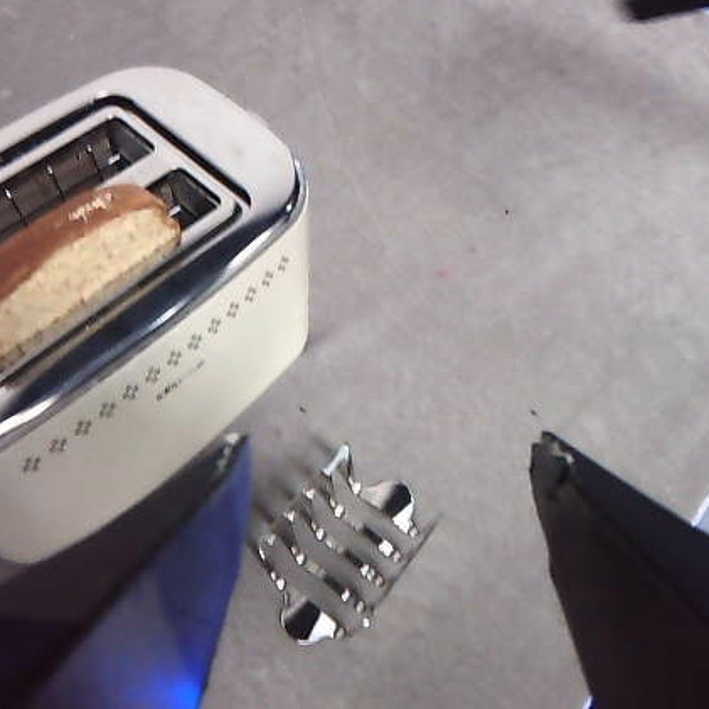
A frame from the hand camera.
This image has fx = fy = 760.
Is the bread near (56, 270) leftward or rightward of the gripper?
Left.

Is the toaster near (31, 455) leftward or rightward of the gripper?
Left.

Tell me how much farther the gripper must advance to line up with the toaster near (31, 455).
19.2 cm.

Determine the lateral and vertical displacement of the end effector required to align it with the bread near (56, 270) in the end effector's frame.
Left: 14.2 cm, down: 2.8 cm.

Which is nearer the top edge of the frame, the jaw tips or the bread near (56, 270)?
The bread near (56, 270).

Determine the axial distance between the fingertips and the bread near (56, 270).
19.4 cm.

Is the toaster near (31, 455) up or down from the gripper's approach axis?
Down.

